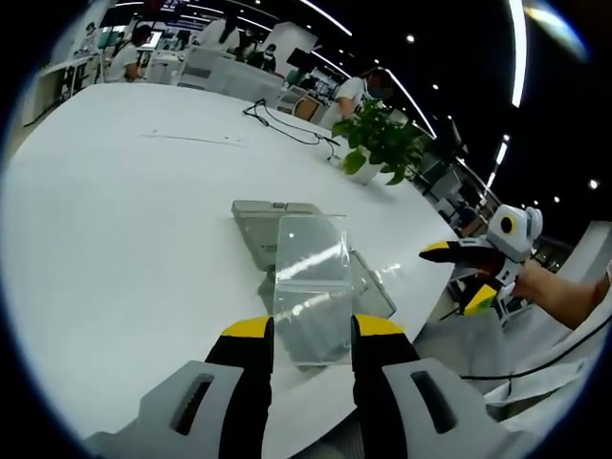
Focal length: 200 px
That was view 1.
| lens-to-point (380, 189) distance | 84 centimeters |
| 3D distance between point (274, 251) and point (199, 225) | 11 centimeters |
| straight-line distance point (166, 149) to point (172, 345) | 35 centimeters |
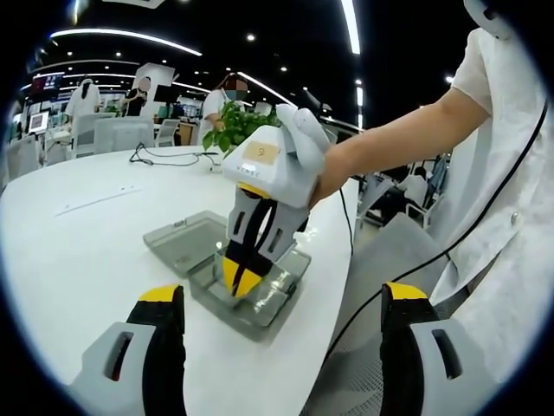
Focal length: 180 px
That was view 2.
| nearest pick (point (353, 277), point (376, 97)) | Point (353, 277) |
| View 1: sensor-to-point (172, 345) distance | 13 centimeters |
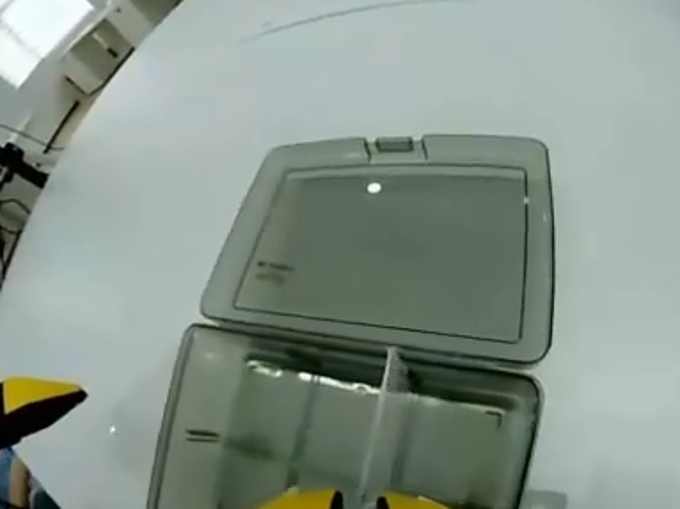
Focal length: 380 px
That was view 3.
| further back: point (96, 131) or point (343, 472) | Point (96, 131) |
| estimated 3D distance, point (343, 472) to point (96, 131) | 65 centimeters |
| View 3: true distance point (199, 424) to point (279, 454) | 4 centimeters |
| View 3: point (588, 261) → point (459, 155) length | 9 centimeters |
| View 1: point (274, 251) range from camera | 24 centimeters |
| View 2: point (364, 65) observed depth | 266 centimeters |
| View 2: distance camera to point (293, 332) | 19 centimeters |
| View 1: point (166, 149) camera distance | 30 centimeters |
